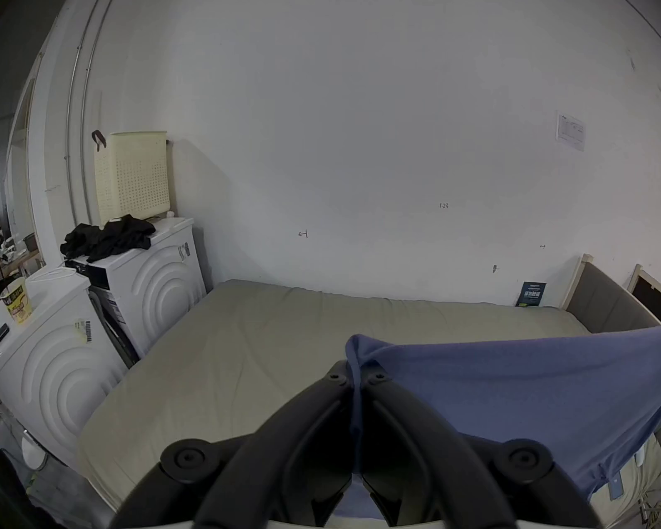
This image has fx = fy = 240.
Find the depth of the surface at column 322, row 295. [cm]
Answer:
113.3
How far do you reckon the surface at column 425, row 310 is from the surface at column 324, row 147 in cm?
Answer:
86.5
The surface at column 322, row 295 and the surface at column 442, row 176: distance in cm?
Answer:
77.6
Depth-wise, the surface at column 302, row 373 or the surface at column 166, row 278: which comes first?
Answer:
surface at column 302, row 373
